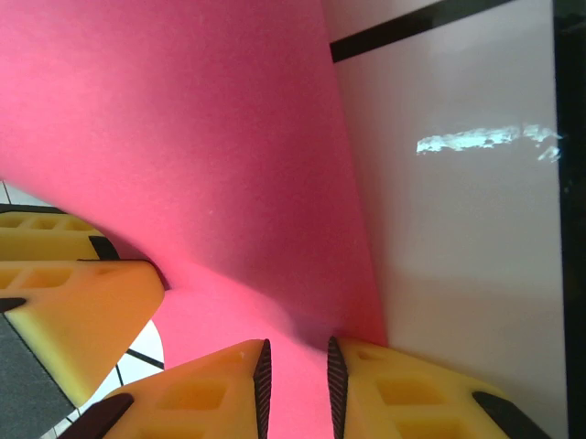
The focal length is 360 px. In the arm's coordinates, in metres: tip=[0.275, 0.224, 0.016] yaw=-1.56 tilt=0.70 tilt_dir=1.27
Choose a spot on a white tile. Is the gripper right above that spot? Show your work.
White tile: pixel (458, 229)
Spot straight below the gripper: (313, 347)
Error right in the image ~ 0.033 m
Error up in the image ~ 0.038 m
Image right, in the arm's axes = (cos(yaw), sin(yaw)) = (cos(-1.56), sin(-1.56)) = (0.011, -1.000)
Image up, in the arm's axes = (-sin(yaw), cos(yaw)) = (1.000, 0.011)
Move = error right * image right + error up * image up = 0.033 * (0.011, -1.000) + 0.038 * (1.000, 0.011) = (0.038, -0.033) m
Goal = tip + move = (0.275, 0.224) + (0.038, -0.033) = (0.313, 0.191) m
Distance to move = sqrt(0.038**2 + (-0.033)**2) = 0.050 m
Lined up (within 0.02 m)? 0.050 >= 0.02, so no
